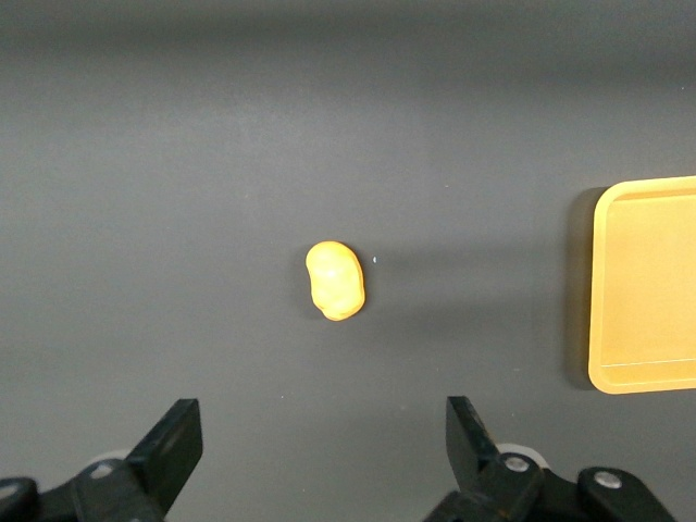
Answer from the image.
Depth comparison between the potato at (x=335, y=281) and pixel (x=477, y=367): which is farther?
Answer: pixel (x=477, y=367)
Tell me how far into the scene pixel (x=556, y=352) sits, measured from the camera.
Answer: 54.5cm
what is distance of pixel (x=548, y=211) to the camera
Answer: 50.8cm
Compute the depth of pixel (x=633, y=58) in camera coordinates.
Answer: 47.4cm
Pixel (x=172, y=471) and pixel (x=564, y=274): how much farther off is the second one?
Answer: 39.6cm
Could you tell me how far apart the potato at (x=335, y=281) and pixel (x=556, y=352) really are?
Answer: 30.9cm
